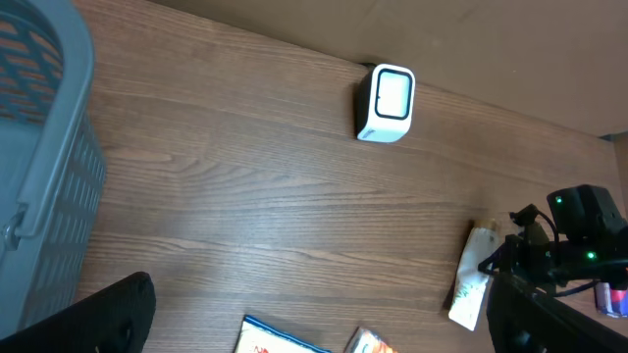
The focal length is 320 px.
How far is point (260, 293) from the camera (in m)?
0.487
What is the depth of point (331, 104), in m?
0.602
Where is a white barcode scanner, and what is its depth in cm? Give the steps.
Pixel: (385, 98)
Edge pixels: (380, 141), (388, 64)
Apparent size = sqrt((388 - 380)^2 + (141 - 64)^2) = 77 px
Physical size: about 13.8 cm
Depth = focal length * physical size / apparent size = 320 * 13.8 / 77 = 57.4 cm
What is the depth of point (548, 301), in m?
0.072
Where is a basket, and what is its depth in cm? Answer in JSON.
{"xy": [51, 152], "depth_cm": 20.1}
